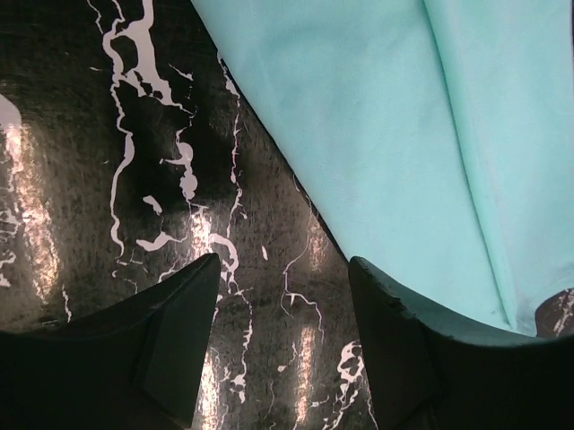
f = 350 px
1. What is the distance between the camera and the spot at pixel (165, 55)? Answer in cm.
approx. 15.1 cm
2. What is the distance between the camera and the shirt at (403, 126)? Answer in cm.
approx. 19.7 cm
3. What is the distance between the camera and the spot at pixel (180, 160)? Answer in cm.
approx. 16.9 cm
4. What is the distance between the camera and the spot at pixel (295, 348)? Answer in cm.
approx. 24.6 cm
